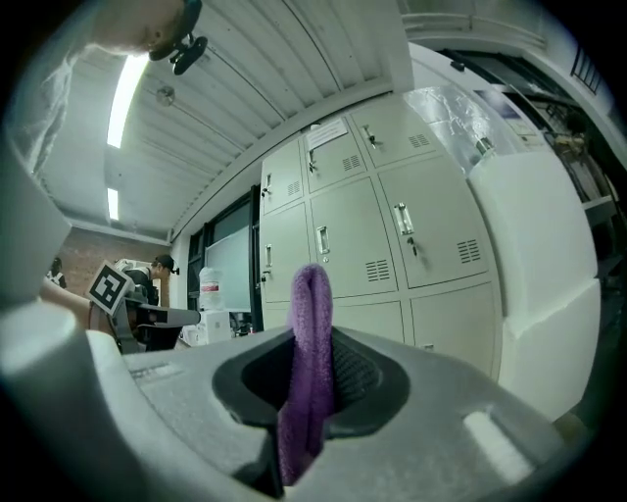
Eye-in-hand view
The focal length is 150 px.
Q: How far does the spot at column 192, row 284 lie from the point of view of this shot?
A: 3077 mm.
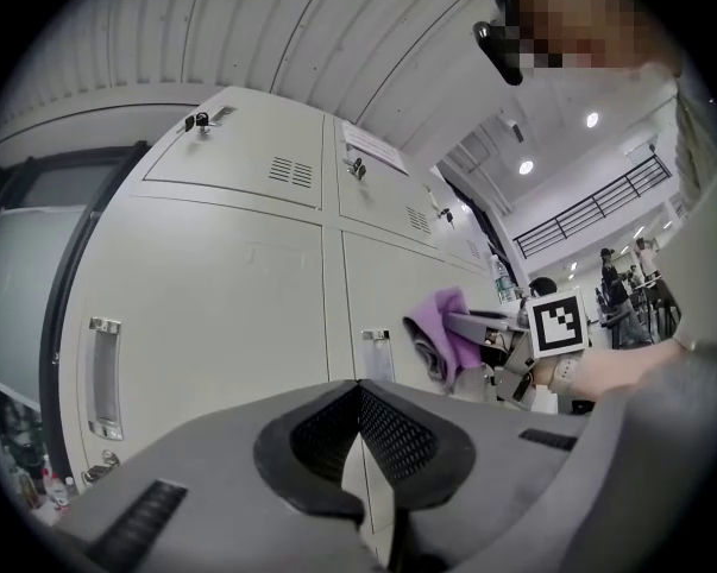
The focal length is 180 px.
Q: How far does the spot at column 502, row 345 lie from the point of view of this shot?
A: 188 mm.
